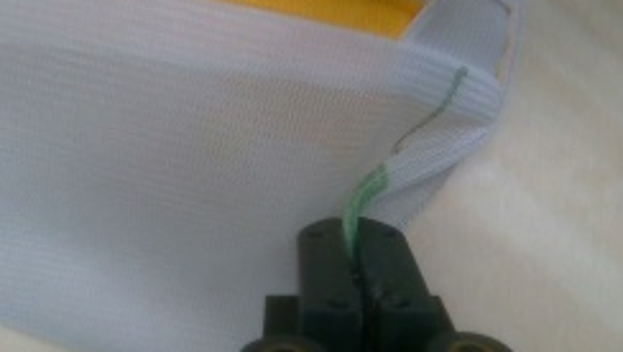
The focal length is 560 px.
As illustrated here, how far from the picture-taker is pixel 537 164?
14.7 cm

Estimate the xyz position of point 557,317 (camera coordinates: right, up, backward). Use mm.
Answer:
(64, -37, -143)

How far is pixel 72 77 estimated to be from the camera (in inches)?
5.32

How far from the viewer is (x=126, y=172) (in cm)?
13.5

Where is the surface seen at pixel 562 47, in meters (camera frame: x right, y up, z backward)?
(0.065, 0.033, -0.150)

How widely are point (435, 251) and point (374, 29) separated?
55mm

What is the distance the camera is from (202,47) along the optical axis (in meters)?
0.13

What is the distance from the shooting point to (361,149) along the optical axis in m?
0.13

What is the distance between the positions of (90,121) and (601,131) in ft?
0.42

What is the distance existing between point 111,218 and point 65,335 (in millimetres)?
36

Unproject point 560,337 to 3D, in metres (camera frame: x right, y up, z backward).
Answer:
(0.064, -0.042, -0.142)

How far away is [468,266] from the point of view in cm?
14.3

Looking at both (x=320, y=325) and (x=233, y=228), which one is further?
(x=233, y=228)

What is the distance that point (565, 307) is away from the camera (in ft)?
0.47

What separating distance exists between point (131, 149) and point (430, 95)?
0.07 meters

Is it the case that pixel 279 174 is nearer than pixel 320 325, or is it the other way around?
pixel 320 325

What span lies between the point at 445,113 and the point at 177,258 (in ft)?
0.24

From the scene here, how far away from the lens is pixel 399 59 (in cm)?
12.8

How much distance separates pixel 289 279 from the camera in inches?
5.29

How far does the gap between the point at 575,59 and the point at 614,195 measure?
0.04 meters
